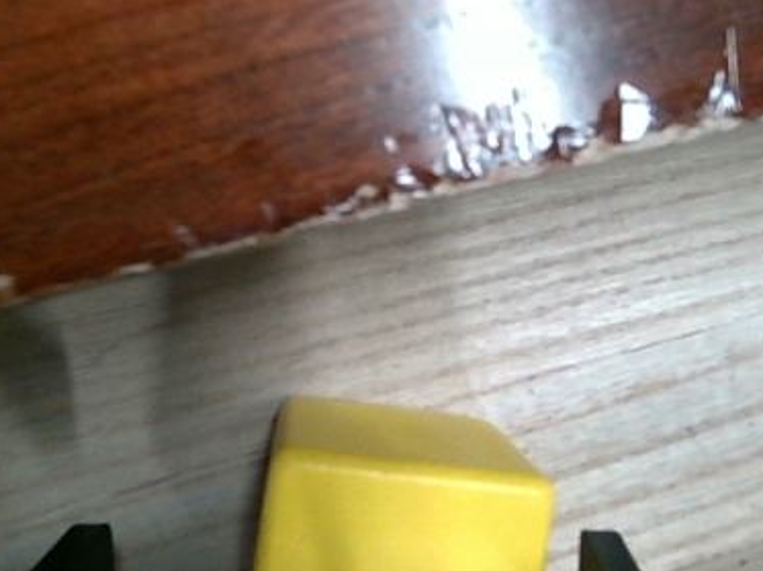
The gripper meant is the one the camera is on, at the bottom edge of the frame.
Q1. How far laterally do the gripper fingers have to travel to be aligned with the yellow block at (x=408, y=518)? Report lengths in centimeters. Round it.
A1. Maybe 1 cm right.

